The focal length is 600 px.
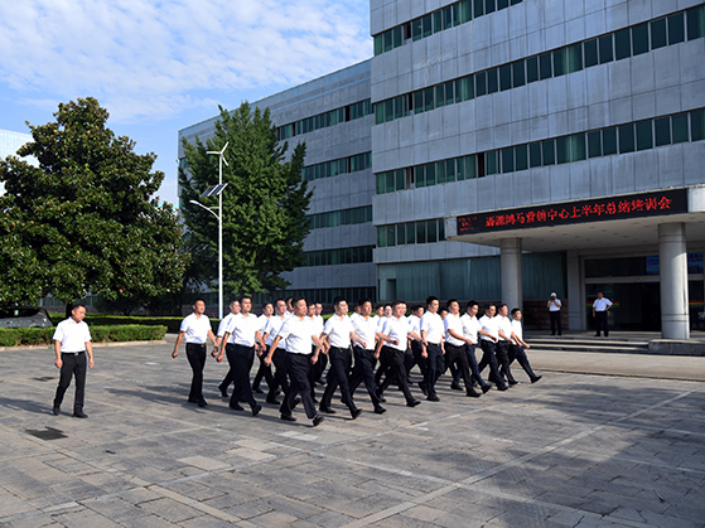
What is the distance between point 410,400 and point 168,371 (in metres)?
8.53

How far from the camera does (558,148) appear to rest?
28.1 m

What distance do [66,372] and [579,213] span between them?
16.4 meters

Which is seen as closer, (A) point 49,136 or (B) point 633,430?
(B) point 633,430

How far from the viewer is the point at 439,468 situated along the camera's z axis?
6.43 meters

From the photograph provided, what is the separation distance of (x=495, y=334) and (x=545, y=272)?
18.5m

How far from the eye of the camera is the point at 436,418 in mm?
9274

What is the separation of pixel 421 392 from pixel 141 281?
747 inches

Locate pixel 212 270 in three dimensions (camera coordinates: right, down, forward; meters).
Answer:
(-8.76, 0.39, 37.45)

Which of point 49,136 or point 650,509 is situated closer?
point 650,509

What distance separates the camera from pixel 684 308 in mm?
19817

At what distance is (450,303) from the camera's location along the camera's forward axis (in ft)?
37.8

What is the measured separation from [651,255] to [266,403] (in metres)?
21.3

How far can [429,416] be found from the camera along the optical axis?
9517 mm

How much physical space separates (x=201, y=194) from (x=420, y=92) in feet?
44.9

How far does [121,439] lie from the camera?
8.00m

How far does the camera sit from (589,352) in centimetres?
2072

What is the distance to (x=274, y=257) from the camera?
3474cm

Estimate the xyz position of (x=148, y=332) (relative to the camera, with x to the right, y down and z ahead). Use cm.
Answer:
(-930, 310, 2727)

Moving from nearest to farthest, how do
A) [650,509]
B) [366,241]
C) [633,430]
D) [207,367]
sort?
1. [650,509]
2. [633,430]
3. [207,367]
4. [366,241]

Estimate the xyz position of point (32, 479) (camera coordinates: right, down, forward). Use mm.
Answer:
(-3262, 2196, 6103)

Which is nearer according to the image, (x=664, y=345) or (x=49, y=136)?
(x=664, y=345)

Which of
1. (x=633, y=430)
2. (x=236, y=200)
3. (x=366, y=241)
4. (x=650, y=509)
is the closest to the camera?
(x=650, y=509)
